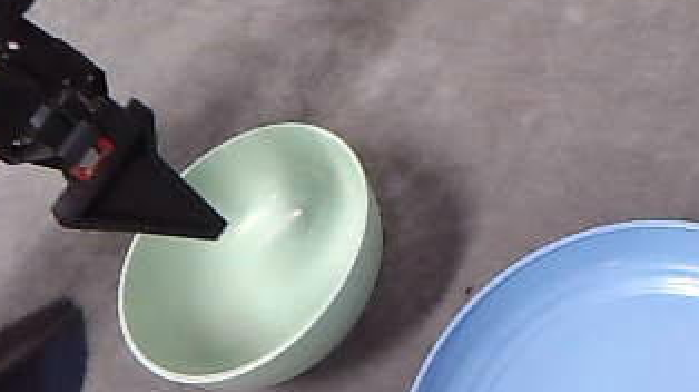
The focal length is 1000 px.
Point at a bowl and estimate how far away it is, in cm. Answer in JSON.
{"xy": [241, 308], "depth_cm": 50.4}
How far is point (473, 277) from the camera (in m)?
0.471
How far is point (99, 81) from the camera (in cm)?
46.3
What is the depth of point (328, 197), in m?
0.515
